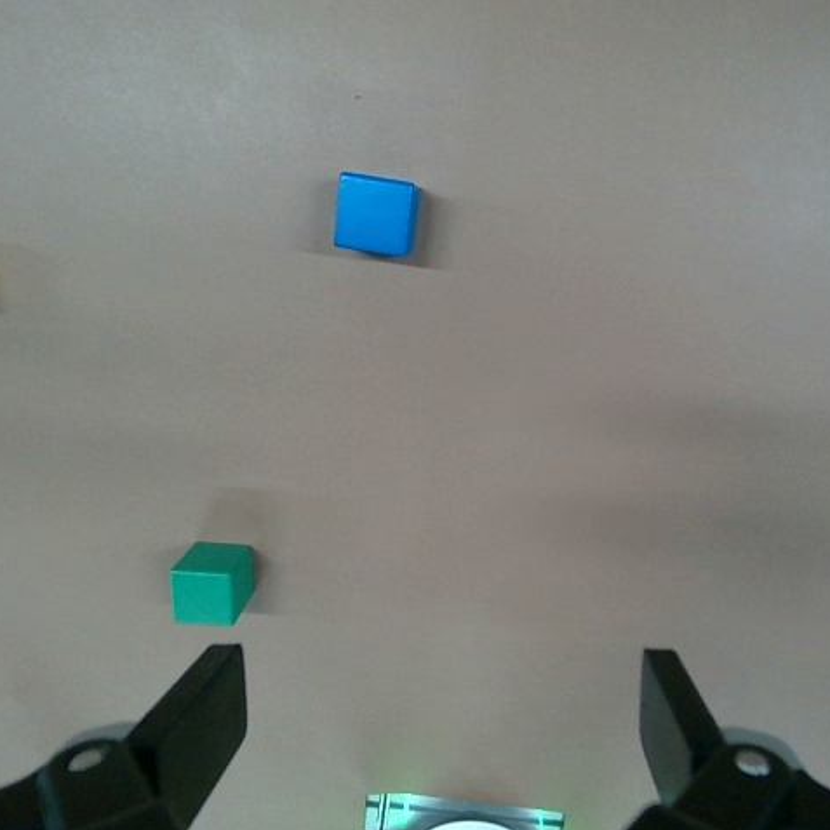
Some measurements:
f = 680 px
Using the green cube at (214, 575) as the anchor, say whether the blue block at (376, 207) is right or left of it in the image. right
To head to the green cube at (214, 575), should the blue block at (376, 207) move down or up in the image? down
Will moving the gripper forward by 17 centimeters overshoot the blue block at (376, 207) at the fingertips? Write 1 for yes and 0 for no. 0
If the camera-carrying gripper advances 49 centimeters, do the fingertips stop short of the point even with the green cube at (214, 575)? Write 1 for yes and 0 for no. 0
